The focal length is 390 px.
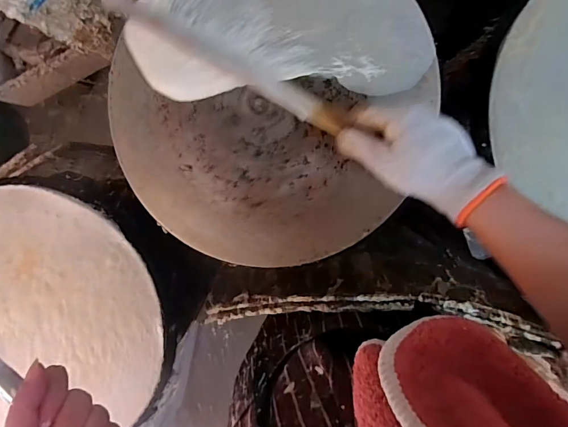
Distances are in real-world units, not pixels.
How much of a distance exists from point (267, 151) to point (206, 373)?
123.1cm

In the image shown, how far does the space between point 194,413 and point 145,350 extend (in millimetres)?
1120

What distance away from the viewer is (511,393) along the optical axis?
240 millimetres

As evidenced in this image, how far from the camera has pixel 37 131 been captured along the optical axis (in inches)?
53.27

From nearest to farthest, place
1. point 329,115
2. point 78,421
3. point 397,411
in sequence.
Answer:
point 397,411
point 78,421
point 329,115

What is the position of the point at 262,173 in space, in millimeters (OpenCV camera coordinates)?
(-27, -47, 457)

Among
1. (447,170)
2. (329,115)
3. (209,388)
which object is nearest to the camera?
(447,170)

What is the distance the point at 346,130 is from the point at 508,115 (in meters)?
0.180

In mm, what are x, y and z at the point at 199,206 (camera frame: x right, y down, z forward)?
(-104, -9, 469)

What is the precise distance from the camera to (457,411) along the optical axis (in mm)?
223

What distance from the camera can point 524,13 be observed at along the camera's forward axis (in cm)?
42.2

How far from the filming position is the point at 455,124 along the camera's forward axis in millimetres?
361

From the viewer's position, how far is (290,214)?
46.0 centimetres

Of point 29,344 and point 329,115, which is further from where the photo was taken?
point 29,344

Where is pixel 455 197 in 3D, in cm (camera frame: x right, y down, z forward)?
(14.3, -1.5, 34.2)

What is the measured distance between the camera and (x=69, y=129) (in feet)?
4.464

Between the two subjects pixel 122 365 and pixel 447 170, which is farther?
pixel 122 365

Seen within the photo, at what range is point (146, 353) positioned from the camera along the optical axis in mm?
512

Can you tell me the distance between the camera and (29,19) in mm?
492

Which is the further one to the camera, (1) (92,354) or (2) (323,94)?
(1) (92,354)

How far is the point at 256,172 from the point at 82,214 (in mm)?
233

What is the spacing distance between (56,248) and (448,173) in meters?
0.468
